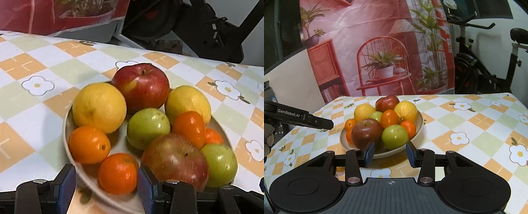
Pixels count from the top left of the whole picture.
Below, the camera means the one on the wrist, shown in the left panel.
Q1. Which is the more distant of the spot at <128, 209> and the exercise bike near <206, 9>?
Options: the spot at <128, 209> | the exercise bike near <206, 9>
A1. the exercise bike near <206, 9>

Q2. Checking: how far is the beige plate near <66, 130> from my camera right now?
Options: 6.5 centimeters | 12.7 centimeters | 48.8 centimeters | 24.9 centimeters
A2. 24.9 centimeters

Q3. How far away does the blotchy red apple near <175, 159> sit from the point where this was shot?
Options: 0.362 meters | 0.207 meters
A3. 0.207 meters

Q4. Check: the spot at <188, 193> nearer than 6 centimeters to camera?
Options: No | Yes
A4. No

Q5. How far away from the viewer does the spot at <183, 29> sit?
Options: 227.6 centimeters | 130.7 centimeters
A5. 130.7 centimeters

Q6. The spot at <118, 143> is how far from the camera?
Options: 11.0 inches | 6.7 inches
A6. 11.0 inches

